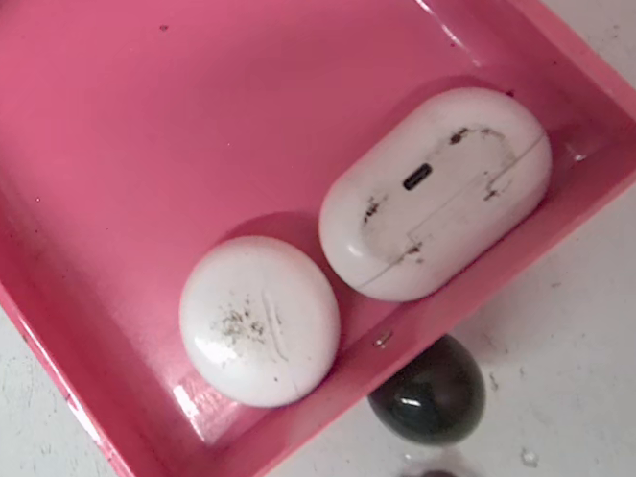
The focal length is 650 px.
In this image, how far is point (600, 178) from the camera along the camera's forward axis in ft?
0.662

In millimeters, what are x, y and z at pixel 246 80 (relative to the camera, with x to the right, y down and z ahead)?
(-25, -51, 224)

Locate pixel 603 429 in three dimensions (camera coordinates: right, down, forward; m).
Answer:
(0.078, 0.050, 0.240)

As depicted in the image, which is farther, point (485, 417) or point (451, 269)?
point (485, 417)

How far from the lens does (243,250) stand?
21.2 cm

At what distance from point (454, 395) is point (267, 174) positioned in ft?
0.264

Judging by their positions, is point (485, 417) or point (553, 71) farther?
point (485, 417)

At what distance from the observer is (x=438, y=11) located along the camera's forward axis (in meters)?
0.221

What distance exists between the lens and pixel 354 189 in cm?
20.7

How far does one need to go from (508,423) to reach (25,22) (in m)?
0.208

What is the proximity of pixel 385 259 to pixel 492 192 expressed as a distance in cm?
3.3

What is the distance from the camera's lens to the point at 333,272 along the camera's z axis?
22.4 centimetres

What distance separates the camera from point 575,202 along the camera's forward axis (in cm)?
20.2

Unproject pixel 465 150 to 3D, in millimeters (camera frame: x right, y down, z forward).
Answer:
(38, -24, 202)

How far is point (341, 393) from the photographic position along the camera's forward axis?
201mm

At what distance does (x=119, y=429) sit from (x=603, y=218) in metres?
0.169

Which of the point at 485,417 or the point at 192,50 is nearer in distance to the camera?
the point at 192,50

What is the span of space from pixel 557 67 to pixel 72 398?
0.559 feet

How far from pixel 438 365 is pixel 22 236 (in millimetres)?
144

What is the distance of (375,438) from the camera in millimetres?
250

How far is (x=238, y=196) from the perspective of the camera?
22.7 cm
